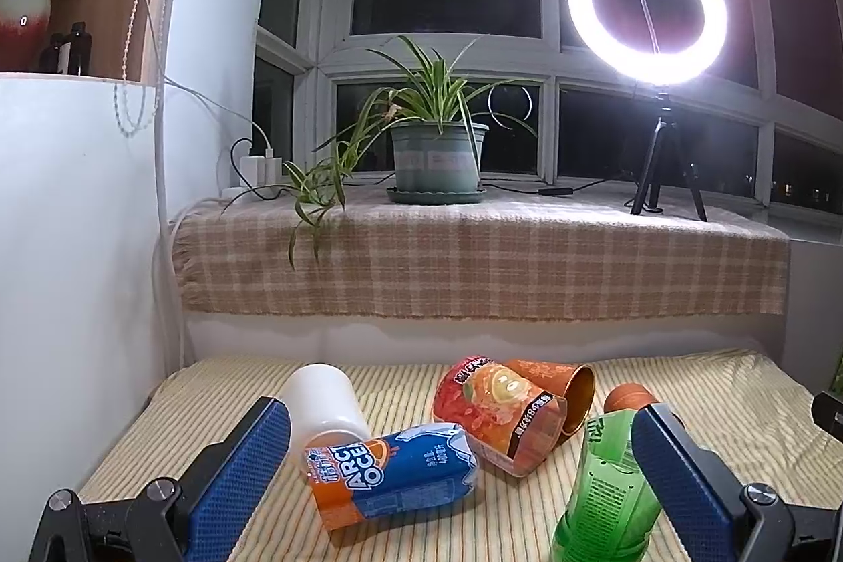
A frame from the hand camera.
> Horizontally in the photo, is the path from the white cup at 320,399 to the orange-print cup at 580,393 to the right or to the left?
right
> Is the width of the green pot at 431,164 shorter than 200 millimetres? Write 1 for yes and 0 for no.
1
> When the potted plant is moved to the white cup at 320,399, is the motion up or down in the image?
down
